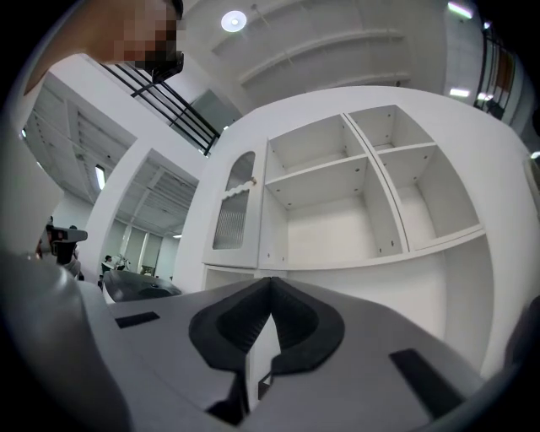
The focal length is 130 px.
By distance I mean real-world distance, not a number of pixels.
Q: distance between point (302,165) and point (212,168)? 1.34 m
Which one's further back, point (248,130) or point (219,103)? point (219,103)
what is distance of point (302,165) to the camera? 0.77 m
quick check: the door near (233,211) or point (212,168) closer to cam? the door near (233,211)
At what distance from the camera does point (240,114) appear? 3.04 m
